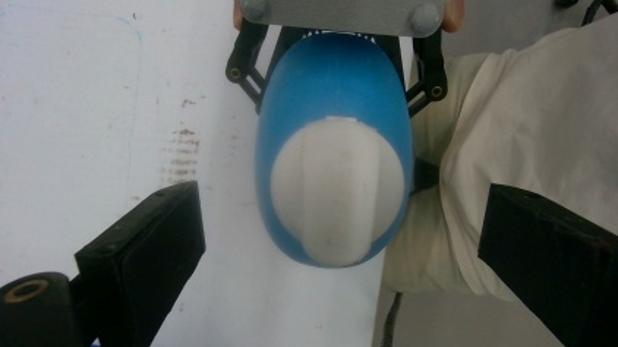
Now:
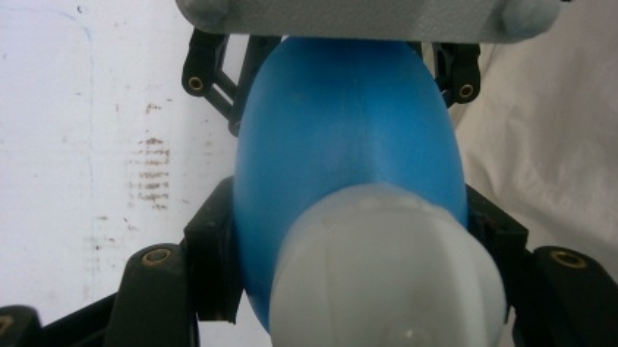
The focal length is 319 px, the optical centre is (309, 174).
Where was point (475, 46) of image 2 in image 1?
moved
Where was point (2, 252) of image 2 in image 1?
[48, 222]
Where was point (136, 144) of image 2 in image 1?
[171, 134]
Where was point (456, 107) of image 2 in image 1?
[465, 121]
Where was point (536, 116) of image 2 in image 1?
[541, 132]
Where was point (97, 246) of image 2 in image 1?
hidden
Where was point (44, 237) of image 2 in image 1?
[84, 211]
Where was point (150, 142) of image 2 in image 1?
[183, 133]
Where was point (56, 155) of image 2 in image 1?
[101, 140]
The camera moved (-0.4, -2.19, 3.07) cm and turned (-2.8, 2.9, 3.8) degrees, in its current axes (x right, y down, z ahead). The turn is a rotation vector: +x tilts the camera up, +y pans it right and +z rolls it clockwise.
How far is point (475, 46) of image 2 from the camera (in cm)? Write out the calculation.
Same point in image 1: it moved, so can't triangulate
Estimated depth ≈ 10.7 cm
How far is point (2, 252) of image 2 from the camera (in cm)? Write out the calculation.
Same point in image 1: (48, 222)
Lens distortion: small
With the camera's turn undone = (48, 222) rotated by (2.8, -2.9, -3.8) degrees = (25, 226)
Disparity in y = 226 - 252 = -26 px
Pixels from centre = 226 - 174 = 52 px
Depth = (focal length × move down - pixels from centre × move ahead) / disparity = (319 × (-2.19) - 52 × 3.07) / (-26) = (-698.61 - 159.64) / (-26) = -858.25 / (-26) = 33.0 cm
